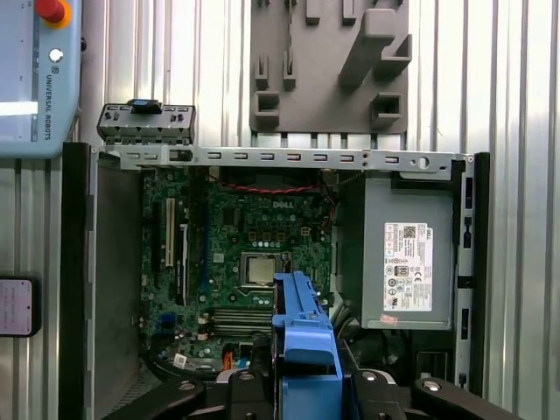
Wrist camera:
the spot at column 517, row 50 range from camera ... 45.9 cm
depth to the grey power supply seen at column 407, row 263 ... 30.1 cm
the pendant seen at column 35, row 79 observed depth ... 42.0 cm
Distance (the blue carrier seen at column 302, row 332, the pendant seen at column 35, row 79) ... 47.6 cm
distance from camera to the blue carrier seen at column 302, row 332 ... 12.4 cm
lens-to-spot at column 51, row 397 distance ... 46.5 cm
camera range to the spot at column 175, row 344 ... 43.8 cm
